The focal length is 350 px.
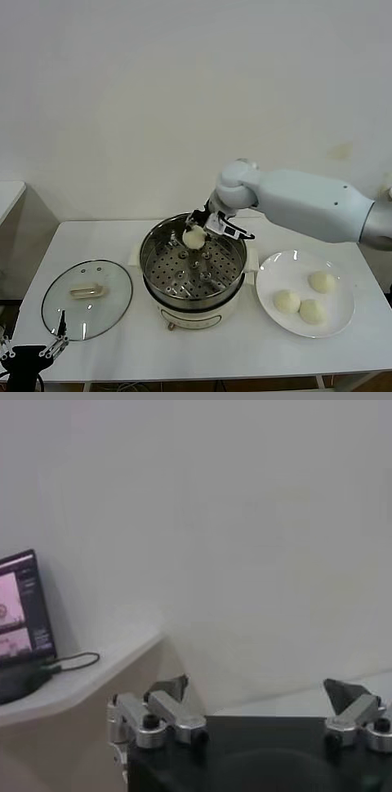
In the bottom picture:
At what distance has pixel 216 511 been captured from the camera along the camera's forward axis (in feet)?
2.378

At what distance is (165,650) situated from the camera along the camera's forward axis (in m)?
0.810

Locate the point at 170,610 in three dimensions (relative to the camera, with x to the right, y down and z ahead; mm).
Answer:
(-55, 32, 790)

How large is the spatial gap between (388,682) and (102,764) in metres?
0.712

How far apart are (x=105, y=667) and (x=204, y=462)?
1.435ft

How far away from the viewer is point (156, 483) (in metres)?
0.752

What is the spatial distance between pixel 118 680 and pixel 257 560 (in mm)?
434

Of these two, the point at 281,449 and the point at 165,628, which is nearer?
the point at 281,449

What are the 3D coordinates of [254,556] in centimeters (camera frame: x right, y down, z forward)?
(12.1, -8.2, 71.7)

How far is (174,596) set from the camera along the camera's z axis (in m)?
0.782

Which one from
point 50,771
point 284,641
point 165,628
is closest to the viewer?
point 284,641

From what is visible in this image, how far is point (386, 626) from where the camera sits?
660 millimetres

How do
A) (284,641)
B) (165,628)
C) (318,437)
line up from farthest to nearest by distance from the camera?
(165,628)
(284,641)
(318,437)

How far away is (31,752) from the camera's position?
0.964m

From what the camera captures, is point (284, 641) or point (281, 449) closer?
point (281, 449)

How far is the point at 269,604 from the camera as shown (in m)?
0.724

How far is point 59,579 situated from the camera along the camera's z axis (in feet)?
2.808

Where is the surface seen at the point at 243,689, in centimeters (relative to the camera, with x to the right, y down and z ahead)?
(10.7, 20.7, 77.1)

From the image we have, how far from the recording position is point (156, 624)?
0.805m

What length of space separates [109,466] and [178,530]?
7.96 inches

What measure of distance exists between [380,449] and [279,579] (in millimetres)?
311

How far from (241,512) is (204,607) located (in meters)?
0.216

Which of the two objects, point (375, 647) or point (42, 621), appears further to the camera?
point (42, 621)
